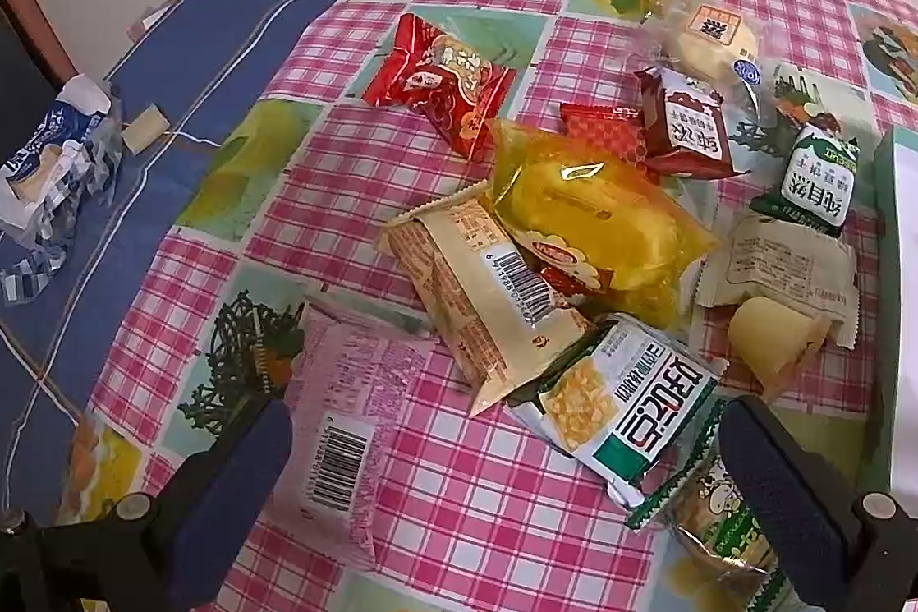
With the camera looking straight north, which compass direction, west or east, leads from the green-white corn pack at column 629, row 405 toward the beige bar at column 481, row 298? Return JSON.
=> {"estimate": "west"}
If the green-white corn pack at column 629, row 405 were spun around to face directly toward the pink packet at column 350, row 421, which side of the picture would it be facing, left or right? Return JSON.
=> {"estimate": "left"}
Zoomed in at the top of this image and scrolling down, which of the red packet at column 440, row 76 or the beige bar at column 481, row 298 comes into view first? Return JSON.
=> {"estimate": "the red packet"}
